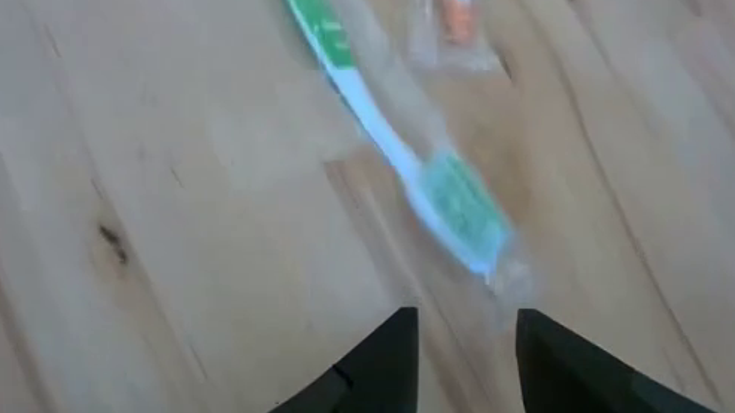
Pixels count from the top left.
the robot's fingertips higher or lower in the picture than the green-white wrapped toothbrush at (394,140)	Lower.
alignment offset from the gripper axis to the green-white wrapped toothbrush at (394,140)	Left 1.8 cm / up 3.5 cm.
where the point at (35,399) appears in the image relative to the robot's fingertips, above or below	Below.
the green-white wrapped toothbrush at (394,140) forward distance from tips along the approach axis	4.0 cm.
